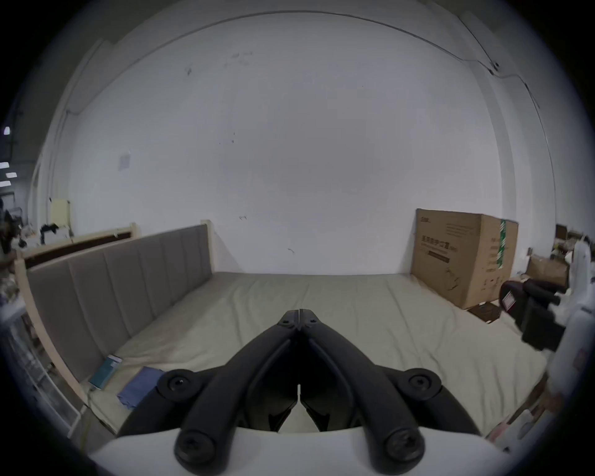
What distance separates the spot at <364, 291> from the camera? -> 91.8 cm
How far away does the spot at <202, 333> sit from the point where this was shot? -> 53.7 cm
Give me the direct distance from the spot at <331, 118> to the spot at <202, 333>. -> 139.2 cm
how far between the spot at <447, 171> and the spot at <274, 235> -> 148.0 cm
How far from the spot at <364, 291> is the spot at <258, 122>? -> 128.0 cm
Is the spot at <317, 153> less than 220 cm away from where the picture was taken? Return a boolean. -> True
